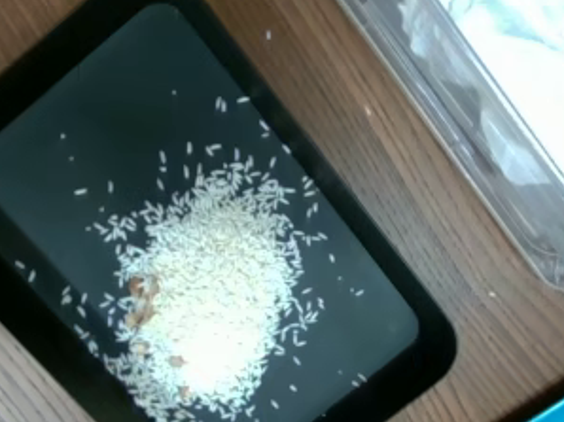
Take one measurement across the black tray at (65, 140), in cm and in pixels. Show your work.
True size ≈ 20.5 cm
Edges: (48, 368), (312, 148)
Size in pixels = sqrt((312 - 48)^2 + (368 - 148)^2) = 344 px
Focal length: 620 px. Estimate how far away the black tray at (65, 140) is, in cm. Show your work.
Distance from the camera = focal length * true size / size in pixels = 620 * 20.5 / 344 = 36.9 cm
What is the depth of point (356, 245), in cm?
36.9
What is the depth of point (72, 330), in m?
0.367
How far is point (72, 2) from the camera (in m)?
0.330
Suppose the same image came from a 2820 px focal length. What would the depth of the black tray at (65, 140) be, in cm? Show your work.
Distance from the camera = focal length * true size / size in pixels = 2820 * 20.5 / 344 = 168.1 cm
